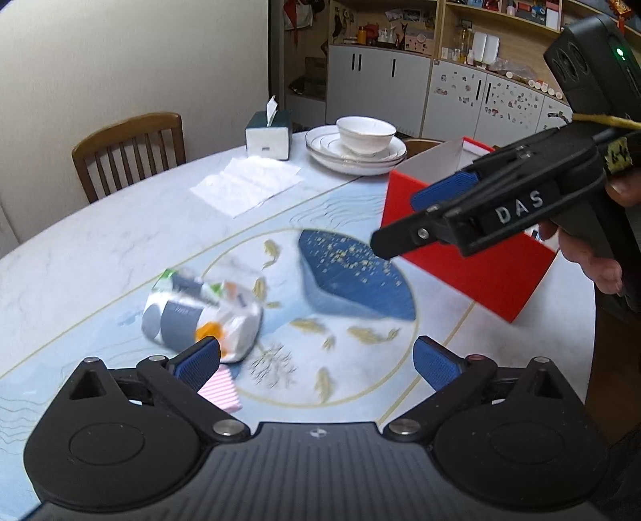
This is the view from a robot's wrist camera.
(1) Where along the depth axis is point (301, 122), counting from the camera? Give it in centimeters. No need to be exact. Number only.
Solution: 292
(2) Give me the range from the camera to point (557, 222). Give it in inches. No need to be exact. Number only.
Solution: 6
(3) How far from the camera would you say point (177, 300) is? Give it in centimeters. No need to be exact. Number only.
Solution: 26
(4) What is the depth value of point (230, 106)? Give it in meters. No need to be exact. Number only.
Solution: 1.18
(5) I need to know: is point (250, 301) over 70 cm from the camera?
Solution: No.
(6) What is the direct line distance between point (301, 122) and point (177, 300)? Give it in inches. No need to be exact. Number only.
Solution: 121
